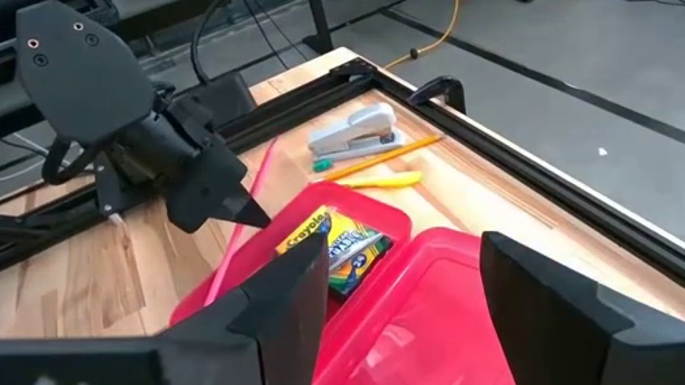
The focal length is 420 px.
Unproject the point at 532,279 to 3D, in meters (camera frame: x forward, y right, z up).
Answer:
(0.077, 0.035, -0.016)

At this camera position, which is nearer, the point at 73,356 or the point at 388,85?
the point at 73,356

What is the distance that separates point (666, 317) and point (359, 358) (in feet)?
1.035

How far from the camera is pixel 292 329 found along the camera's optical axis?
74 mm

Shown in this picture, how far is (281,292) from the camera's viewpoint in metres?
0.072

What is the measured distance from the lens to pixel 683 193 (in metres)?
1.424

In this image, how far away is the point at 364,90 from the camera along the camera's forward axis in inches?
26.41

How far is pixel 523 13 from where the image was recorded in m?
2.721

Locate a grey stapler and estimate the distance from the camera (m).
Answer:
(351, 135), 0.541 m

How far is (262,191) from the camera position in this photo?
0.551 metres

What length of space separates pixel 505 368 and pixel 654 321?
301mm

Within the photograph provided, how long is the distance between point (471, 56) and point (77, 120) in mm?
2504

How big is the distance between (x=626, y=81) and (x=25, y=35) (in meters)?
2.383

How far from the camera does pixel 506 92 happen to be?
2.099 meters

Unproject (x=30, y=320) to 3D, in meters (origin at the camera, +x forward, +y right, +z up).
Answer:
(0.478, -0.335, -0.137)

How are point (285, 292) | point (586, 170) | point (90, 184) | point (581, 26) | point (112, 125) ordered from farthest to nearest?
point (581, 26)
point (586, 170)
point (90, 184)
point (112, 125)
point (285, 292)

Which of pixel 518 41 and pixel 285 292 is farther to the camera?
pixel 518 41

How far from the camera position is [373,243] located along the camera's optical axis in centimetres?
40.5
